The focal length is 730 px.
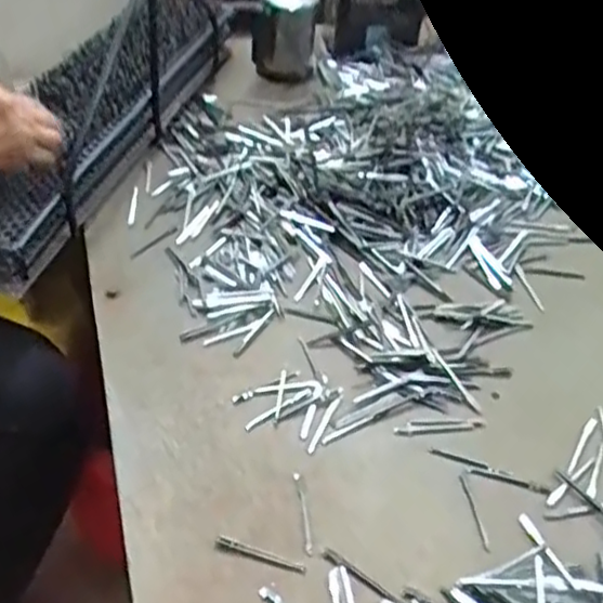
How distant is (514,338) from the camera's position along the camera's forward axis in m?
0.71

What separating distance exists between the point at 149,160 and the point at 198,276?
0.737 ft

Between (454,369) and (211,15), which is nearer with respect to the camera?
(454,369)

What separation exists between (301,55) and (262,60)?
0.06 m

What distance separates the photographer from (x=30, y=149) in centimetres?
67.6

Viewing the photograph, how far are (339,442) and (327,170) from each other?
35.3 cm

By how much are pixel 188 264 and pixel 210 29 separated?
0.44 meters

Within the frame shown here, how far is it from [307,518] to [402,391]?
0.15 meters

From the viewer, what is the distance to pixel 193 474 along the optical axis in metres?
0.56

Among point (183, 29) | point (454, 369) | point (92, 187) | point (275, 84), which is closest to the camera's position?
point (454, 369)

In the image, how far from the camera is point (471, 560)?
537 mm

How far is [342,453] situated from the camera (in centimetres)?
59.4

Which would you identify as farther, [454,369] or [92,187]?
[92,187]

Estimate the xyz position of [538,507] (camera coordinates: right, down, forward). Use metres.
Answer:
(0.185, 0.161, 0.573)

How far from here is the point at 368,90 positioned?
103.3 cm

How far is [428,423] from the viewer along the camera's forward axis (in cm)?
62.6

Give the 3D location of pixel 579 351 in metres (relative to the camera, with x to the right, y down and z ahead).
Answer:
(0.267, 0.048, 0.711)

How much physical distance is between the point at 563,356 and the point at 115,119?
0.53m

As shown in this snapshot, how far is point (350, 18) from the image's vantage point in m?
1.11

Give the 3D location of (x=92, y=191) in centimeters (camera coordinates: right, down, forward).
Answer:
(-22.2, -11.7, 76.6)

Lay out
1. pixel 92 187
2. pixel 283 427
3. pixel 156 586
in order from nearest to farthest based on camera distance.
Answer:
pixel 156 586 < pixel 283 427 < pixel 92 187

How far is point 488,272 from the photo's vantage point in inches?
30.39

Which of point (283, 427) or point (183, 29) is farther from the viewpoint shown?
point (183, 29)
